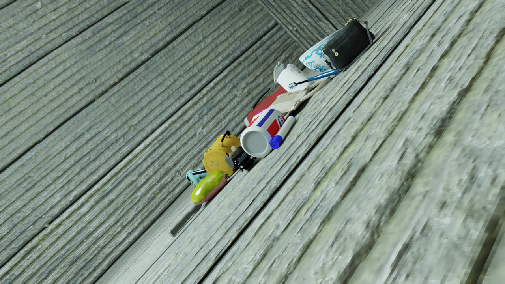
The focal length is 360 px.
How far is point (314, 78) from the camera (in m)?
0.929
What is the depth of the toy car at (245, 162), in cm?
82.3
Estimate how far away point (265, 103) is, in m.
1.233
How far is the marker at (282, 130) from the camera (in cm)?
76.4
